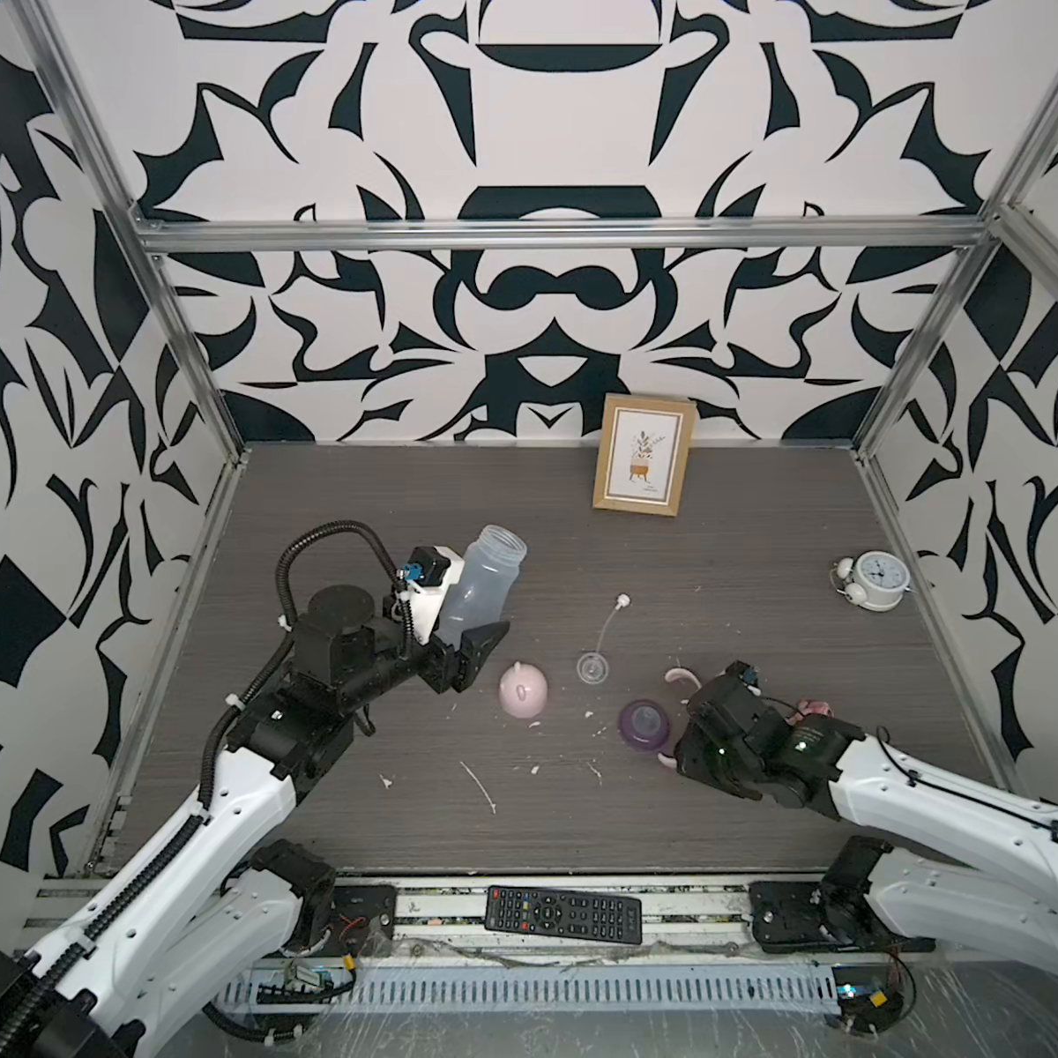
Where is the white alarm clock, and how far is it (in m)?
(877, 579), 0.999 m
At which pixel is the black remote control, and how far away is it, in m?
(585, 916), 0.745 m
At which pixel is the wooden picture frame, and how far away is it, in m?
(645, 442), 1.091 m
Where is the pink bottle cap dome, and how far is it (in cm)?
(523, 689), 88.2 cm
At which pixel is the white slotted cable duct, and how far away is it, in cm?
(786, 987), 71.8 cm
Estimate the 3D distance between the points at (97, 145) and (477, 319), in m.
0.539
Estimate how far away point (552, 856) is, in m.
0.806
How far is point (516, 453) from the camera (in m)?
1.278
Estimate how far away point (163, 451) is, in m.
1.053
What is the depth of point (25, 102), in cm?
77.0
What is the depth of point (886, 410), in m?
1.185
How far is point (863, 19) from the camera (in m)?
0.760
